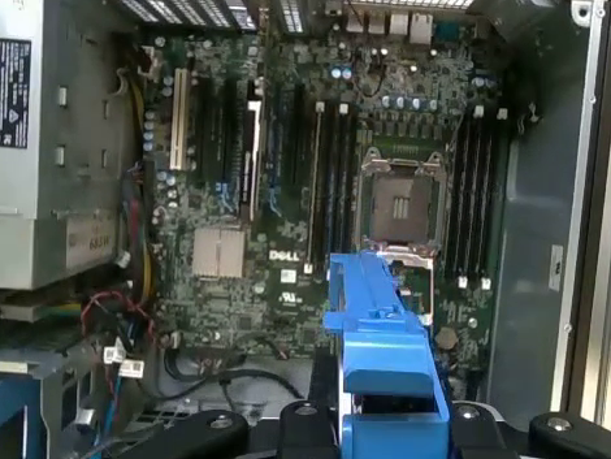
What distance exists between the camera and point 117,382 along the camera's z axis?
421 millimetres

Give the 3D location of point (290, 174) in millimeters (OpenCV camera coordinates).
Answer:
(-13, -48, 452)

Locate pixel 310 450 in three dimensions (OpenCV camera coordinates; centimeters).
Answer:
(0.1, 4.4, 10.3)

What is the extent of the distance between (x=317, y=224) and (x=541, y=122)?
0.201 metres

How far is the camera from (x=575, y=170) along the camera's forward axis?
1.044 feet

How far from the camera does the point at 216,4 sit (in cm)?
38.1

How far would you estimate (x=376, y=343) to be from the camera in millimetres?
122

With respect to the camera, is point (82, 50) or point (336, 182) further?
point (336, 182)

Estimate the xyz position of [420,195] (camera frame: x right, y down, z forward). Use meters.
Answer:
(0.102, -0.030, 0.452)

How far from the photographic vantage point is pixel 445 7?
1.264 ft

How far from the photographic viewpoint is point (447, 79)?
444 mm

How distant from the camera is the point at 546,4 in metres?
0.304

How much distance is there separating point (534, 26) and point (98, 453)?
450 mm

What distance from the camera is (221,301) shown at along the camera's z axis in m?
0.470

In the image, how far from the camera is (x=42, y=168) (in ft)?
1.057

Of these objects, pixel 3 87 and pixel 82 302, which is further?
pixel 82 302

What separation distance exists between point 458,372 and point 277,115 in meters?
0.288

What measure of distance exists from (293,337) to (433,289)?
0.134m

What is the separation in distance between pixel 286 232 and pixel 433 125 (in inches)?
6.31

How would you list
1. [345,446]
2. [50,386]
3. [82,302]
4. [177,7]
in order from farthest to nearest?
[82,302] → [177,7] → [50,386] → [345,446]

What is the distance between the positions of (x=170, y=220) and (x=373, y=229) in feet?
0.592

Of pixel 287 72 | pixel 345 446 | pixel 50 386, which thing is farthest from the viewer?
pixel 287 72

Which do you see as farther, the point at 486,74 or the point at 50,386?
the point at 486,74
